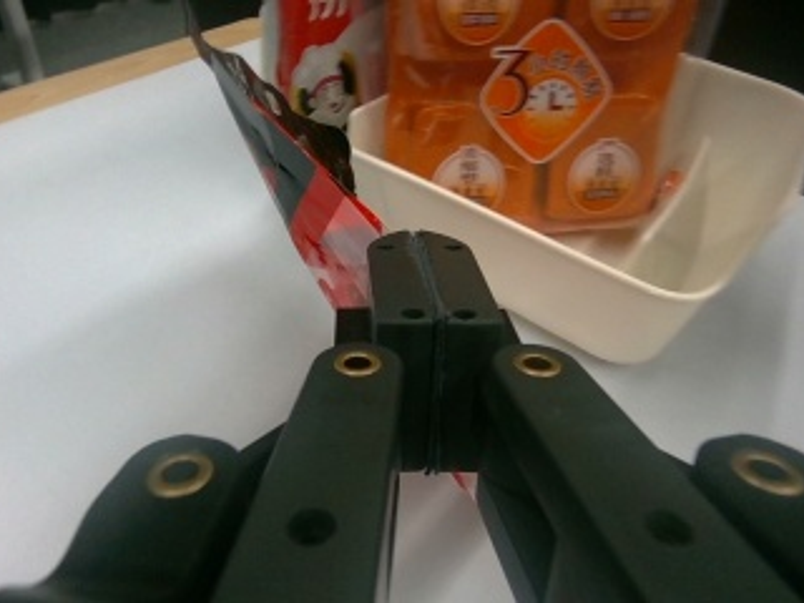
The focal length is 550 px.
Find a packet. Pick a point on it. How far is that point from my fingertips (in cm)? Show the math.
Where the fingertips would meet: at (403, 278), depth ≈ 10.8 cm
Packet: at (528, 84), depth ≈ 24.2 cm
Forward = object depth - fingertip depth = 24.2 - 10.8 = 13.4 cm
Right of the fingertips ≈ 6.2 cm
Down from the fingertips ≈ -9.2 cm
Straight-line distance = sqrt(forward^2 + right^2 + down^2) = sqrt(13.4^2 + 6.2^2 + (-9.2)^2) = 17.4 cm
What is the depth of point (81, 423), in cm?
19.1
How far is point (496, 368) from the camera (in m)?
0.077
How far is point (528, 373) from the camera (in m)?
0.075
